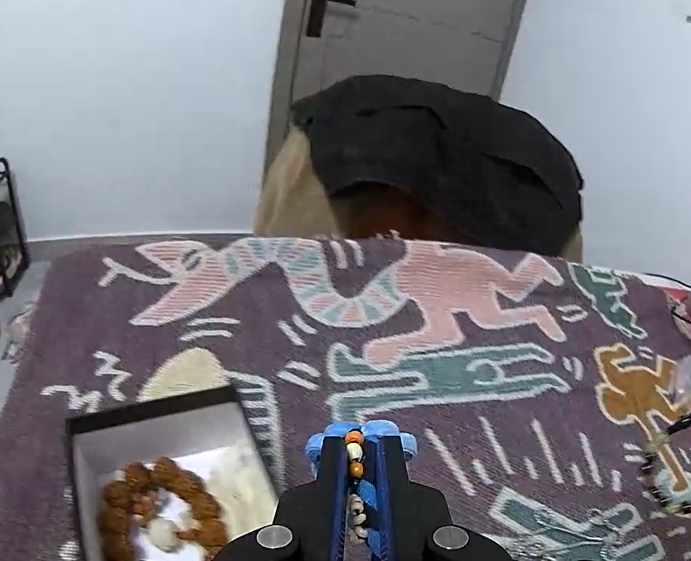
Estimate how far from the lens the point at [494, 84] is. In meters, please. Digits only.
1.640
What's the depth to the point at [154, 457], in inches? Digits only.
9.4
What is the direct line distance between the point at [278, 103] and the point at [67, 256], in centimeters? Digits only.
129.1
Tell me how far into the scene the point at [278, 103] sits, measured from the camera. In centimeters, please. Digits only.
151.8
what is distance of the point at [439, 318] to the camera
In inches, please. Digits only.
16.9
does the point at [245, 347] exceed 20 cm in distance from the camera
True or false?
true
